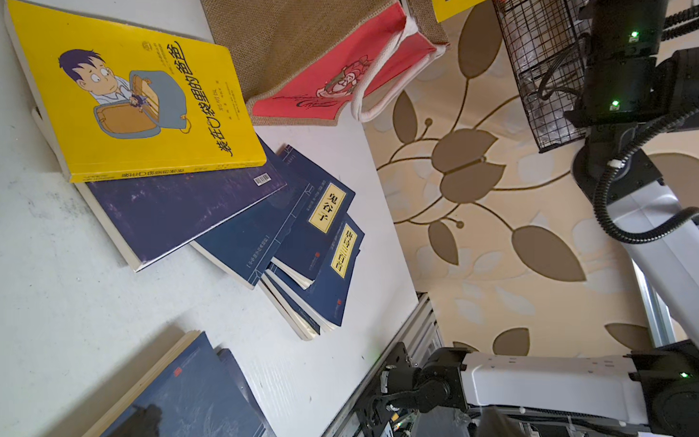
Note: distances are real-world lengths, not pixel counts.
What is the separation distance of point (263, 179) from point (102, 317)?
0.220 meters

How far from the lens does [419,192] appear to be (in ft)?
2.628

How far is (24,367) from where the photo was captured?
200 mm

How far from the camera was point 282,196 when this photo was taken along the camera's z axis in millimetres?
423

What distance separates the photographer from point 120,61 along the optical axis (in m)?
0.299

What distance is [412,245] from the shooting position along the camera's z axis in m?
0.831

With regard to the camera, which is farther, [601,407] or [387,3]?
[601,407]

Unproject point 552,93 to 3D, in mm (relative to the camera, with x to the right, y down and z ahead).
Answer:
(306, -176, 540)

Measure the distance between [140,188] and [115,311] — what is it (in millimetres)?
105

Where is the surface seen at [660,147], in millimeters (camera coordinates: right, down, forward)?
(506, -105, 590)

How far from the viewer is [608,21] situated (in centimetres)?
38.2

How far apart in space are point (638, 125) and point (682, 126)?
3.8cm

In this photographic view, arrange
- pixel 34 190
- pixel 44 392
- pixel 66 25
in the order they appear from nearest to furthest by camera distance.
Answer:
pixel 44 392 → pixel 34 190 → pixel 66 25

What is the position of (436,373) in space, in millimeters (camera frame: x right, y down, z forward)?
(131, 225, 492)

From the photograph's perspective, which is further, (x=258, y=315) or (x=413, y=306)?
(x=413, y=306)

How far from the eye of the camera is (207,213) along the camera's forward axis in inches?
12.68

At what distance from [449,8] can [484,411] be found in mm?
459

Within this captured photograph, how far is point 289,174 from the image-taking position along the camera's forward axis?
17.63 inches

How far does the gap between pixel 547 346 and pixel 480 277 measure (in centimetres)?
18.9

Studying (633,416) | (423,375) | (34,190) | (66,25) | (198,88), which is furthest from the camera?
(423,375)

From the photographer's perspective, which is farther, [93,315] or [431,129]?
[431,129]

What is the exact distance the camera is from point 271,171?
41.4 cm

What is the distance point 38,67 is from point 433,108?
2.237ft
